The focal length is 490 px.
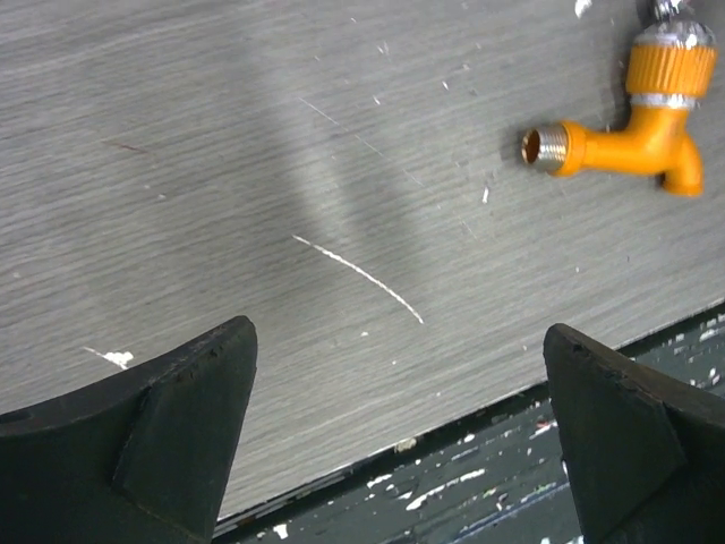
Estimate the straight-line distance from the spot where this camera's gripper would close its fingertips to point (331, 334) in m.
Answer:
0.103

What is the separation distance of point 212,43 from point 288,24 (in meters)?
0.033

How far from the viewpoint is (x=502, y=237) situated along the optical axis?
254 mm

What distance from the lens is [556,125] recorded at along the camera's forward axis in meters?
0.227

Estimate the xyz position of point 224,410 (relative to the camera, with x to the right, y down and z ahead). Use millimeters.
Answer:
(-34, 35, 126)

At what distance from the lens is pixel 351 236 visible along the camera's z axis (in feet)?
0.783

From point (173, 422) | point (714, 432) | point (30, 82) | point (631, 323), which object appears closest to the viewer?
point (714, 432)

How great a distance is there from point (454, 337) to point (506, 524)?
130 mm

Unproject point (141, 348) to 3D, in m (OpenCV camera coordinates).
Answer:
(-0.100, 0.035, 0.232)

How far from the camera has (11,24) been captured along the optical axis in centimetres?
19.7

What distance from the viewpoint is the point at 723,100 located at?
26.2 cm

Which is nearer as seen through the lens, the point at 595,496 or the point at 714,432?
the point at 714,432

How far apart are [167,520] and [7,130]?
0.591ft

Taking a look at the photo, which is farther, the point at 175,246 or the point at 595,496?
the point at 175,246

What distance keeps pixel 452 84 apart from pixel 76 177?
170 millimetres

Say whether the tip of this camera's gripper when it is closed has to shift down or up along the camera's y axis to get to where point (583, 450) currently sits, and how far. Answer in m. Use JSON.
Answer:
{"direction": "down", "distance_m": 0.024}

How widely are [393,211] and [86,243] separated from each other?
0.444 ft

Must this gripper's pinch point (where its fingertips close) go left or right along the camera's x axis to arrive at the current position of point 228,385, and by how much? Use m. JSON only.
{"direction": "left", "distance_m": 0.045}

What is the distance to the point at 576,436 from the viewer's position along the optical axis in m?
0.115

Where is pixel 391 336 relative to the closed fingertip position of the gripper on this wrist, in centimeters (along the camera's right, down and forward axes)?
(0.5, 1.4, 10.5)

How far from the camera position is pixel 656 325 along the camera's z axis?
28.6 cm

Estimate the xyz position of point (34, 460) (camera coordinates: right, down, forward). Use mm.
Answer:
(-41, 24, 64)

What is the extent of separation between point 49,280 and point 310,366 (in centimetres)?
12.0

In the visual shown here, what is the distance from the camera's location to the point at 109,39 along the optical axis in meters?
0.204

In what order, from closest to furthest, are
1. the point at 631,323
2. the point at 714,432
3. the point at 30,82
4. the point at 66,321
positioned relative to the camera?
1. the point at 714,432
2. the point at 30,82
3. the point at 66,321
4. the point at 631,323

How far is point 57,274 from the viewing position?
0.219 metres

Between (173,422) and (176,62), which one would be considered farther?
(176,62)
